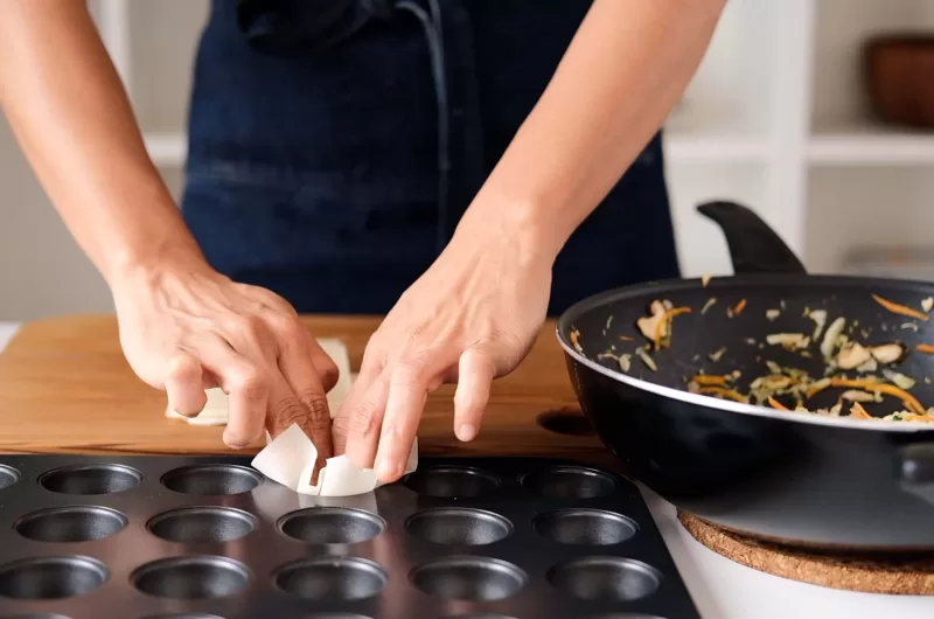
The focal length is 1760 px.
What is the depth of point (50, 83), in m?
0.932
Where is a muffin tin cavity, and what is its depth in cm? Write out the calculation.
Position in the image: (190, 577)
Endpoints: (130, 579), (249, 576)
Span in the image = sqrt((249 - 130)^2 + (579 - 576)^2) = 119 px
Real span ≈ 4.8 cm
Depth = focal length * real span / span in the image = 1760 * 4.8 / 119 = 71.0 cm
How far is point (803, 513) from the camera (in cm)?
69.6
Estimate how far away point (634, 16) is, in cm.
88.6
